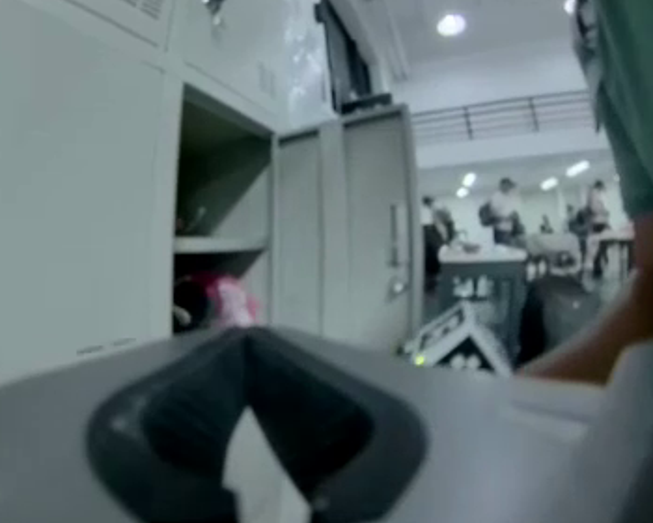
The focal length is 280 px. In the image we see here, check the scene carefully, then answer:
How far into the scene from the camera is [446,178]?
6511 millimetres

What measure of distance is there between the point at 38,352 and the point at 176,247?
228 mm

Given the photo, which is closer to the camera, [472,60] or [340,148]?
[340,148]

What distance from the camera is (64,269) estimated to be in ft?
0.579

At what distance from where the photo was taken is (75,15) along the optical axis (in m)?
0.128

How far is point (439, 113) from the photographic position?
601.5cm

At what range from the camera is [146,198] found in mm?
250

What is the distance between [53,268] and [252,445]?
44.4 centimetres

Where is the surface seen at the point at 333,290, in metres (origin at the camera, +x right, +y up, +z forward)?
(0.011, -0.048, 0.483)

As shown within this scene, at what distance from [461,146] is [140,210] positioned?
7.101 meters

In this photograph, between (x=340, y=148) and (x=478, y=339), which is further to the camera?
(x=340, y=148)

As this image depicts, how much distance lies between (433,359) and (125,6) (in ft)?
1.552

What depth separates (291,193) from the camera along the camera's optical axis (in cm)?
51.0

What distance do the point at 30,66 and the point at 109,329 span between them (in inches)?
10.25

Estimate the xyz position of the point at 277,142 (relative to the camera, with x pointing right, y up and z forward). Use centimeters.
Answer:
(-8.8, 22.6, 50.2)

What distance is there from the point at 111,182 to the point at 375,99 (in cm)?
342.2

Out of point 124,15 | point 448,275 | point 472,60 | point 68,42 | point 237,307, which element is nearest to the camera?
point 68,42

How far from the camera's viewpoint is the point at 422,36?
4983mm

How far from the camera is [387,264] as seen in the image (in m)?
0.448

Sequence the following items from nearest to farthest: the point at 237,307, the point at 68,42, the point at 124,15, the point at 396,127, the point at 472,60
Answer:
the point at 68,42, the point at 124,15, the point at 396,127, the point at 237,307, the point at 472,60

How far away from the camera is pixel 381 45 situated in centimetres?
485.0

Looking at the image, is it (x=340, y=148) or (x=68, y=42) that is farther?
(x=340, y=148)

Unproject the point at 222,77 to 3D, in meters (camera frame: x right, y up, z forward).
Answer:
(-0.146, 0.276, 0.341)
